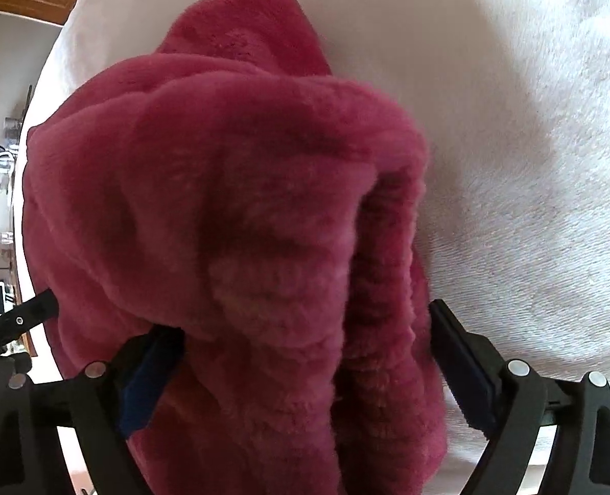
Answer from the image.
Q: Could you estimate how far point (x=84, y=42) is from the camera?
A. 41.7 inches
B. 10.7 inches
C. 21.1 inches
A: B
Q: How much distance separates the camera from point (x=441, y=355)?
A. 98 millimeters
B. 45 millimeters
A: A
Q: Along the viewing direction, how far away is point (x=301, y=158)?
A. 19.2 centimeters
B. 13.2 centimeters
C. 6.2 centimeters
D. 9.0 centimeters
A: C
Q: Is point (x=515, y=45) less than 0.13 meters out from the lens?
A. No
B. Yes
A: B
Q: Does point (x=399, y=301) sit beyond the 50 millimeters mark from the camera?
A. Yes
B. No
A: A
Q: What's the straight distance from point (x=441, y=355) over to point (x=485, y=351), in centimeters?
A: 1.8 centimeters
